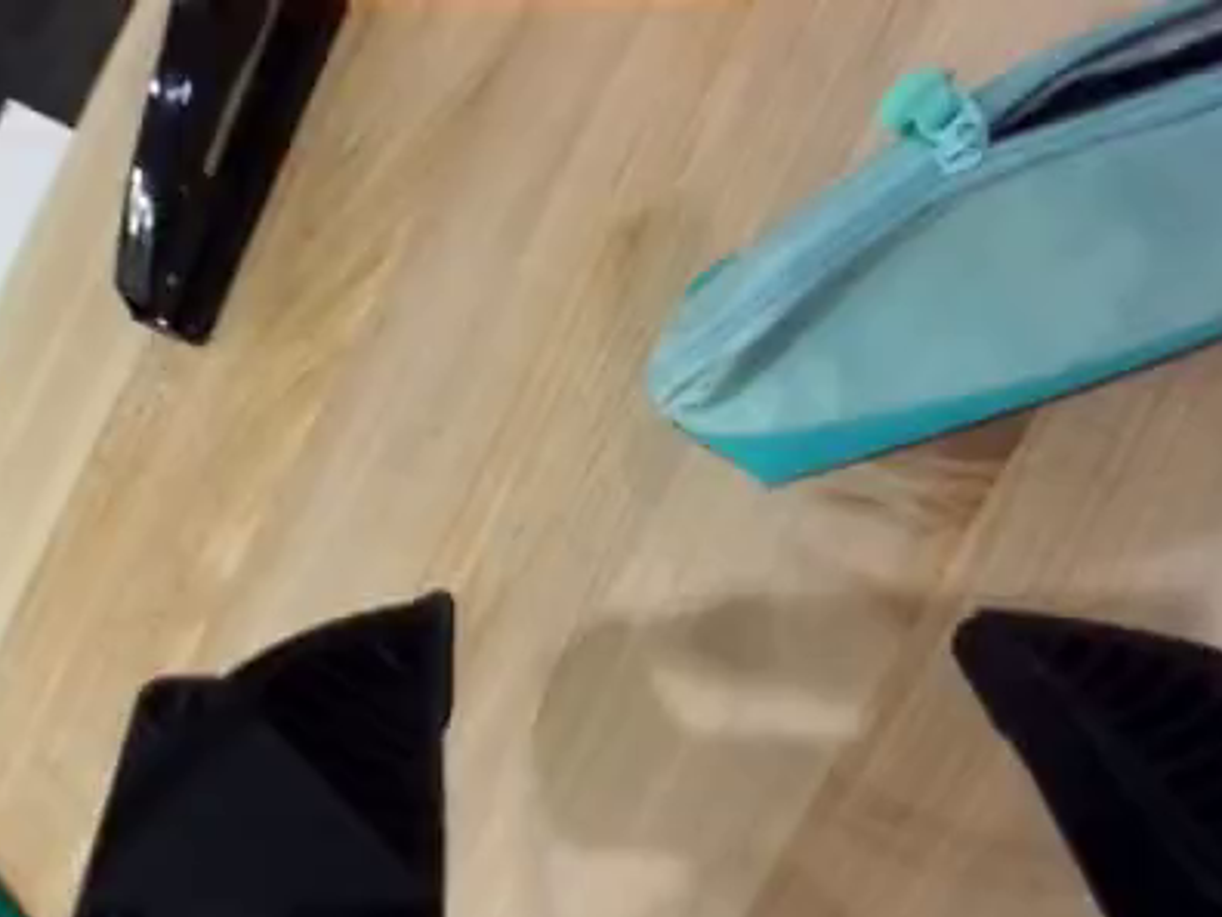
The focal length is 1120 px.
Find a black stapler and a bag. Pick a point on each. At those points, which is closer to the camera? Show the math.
Black stapler: pixel (248, 47), depth ≈ 43.3 cm
Bag: pixel (1186, 174), depth ≈ 27.6 cm
Comparison: 27.6 < 43.3
Closer: bag
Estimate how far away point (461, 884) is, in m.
0.403
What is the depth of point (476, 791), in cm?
40.5
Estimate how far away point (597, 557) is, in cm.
39.7
